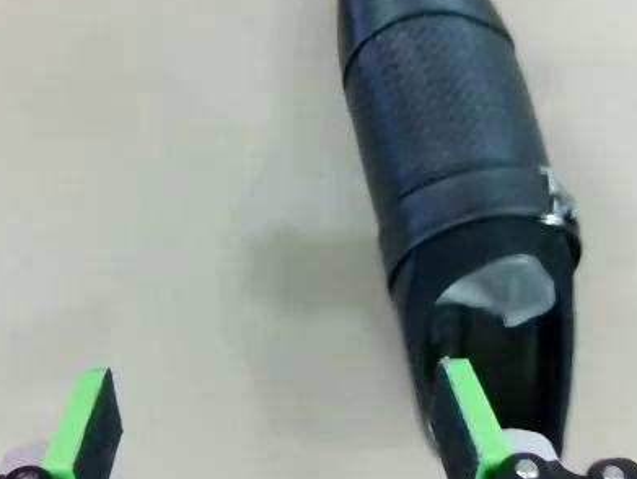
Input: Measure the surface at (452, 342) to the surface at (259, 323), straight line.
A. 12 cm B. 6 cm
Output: A. 12 cm
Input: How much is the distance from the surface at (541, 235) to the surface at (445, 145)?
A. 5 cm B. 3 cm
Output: A. 5 cm
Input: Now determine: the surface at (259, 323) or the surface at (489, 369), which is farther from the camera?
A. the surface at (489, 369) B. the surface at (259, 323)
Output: B. the surface at (259, 323)
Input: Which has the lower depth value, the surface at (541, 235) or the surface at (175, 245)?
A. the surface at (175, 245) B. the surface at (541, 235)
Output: B. the surface at (541, 235)
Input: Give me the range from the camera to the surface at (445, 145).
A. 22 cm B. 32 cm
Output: A. 22 cm
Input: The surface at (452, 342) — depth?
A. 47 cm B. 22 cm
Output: B. 22 cm
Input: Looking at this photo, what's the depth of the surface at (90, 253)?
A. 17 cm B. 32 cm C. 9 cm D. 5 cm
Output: B. 32 cm
